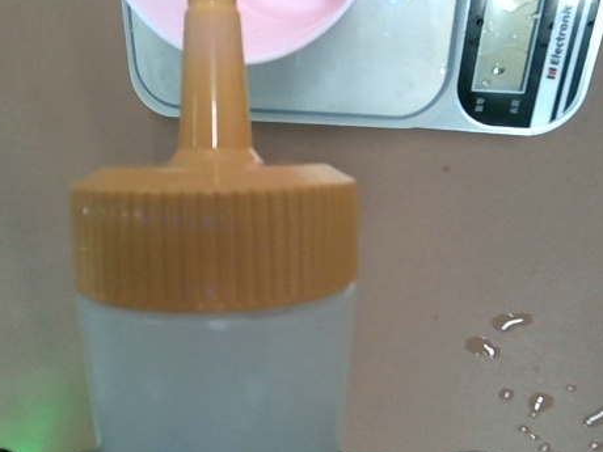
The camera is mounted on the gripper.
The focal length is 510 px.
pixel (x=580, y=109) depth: 23.7 cm.
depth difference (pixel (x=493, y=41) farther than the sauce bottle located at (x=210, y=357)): 14.4 cm.
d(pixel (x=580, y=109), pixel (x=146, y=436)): 23.6 cm.
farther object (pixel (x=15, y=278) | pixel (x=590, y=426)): Pixel (x=15, y=278).
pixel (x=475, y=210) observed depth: 26.6 cm.
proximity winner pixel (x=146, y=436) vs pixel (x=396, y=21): Pixel (x=146, y=436).
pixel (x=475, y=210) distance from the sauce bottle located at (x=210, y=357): 22.2 cm.
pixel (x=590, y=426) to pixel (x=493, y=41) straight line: 23.3 cm.
